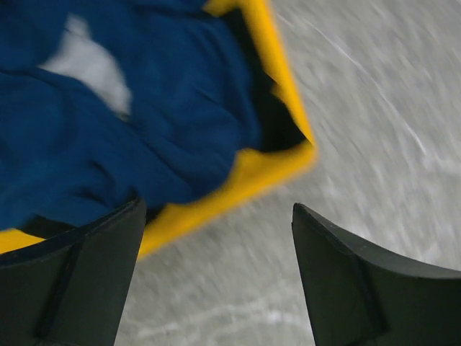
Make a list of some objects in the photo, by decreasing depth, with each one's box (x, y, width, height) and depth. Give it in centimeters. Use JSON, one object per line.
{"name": "yellow bin", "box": [0, 0, 317, 257], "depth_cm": 25.5}
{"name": "white cloth", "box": [40, 16, 91, 103], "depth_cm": 19.9}
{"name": "dark blue cloth", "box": [0, 0, 261, 229], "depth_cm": 19.5}

